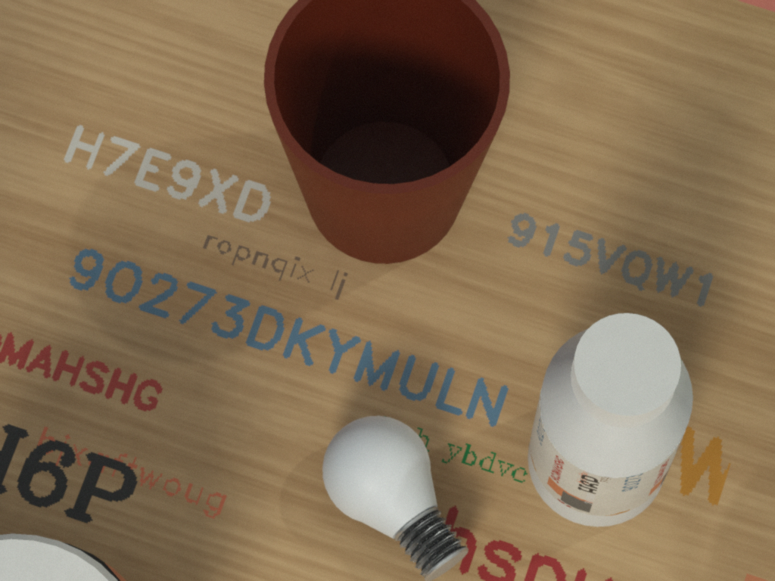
> Find the distance between the bulb @ (391,489) and the camera. (Unit: centimetres) A rough figure will do. Answer in a sentence.
The distance between the lens and the bulb @ (391,489) is 87 cm.
> I'd like the distance from the camera to the spot at (89,135). (Unit: centimetres) A rough figure will do. Answer in a sentence.
Looking through the camera, the spot at (89,135) is about 94 cm away.
> Checking: how far is the cup @ (386,116) from my camera right now, in centimetres? A rough figure will do. Answer in a sentence.
The cup @ (386,116) is at a depth of 93 cm.
> More than 50 cm between the camera and the spot at (326,58)? Write 1 for yes and 0 for no.
1
> how far is the bottle @ (609,420) from the bulb @ (391,489) in real life
(Unit: centimetres) A rough figure will do. Answer in a sentence.
The bottle @ (609,420) lies at a distance from the bulb @ (391,489) of about 9 cm.
> Looking at this photo, what's the depth of the bottle @ (609,420), in centimetres? A rough figure will do. Answer in a sentence.
The camera sees the bottle @ (609,420) at a depth of 81 cm.
> What distance is the spot at (659,455) from the camera at, in centimetres? A rough figure will do. Answer in a sentence.
The camera sees the spot at (659,455) at a depth of 83 cm.
